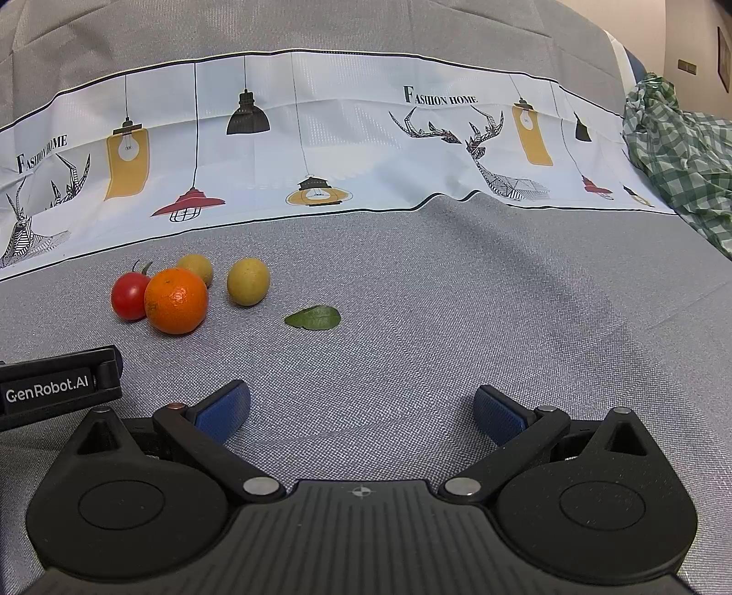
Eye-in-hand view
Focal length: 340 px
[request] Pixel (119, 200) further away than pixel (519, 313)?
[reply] Yes
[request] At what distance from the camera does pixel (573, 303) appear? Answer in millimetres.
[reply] 198 millimetres
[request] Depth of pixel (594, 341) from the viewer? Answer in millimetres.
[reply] 174 millimetres
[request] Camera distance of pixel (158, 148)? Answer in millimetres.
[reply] 354 millimetres
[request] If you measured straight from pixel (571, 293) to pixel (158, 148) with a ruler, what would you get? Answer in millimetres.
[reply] 479 millimetres
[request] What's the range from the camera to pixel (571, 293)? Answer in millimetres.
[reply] 205 millimetres
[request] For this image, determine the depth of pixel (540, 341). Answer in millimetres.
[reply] 181 millimetres
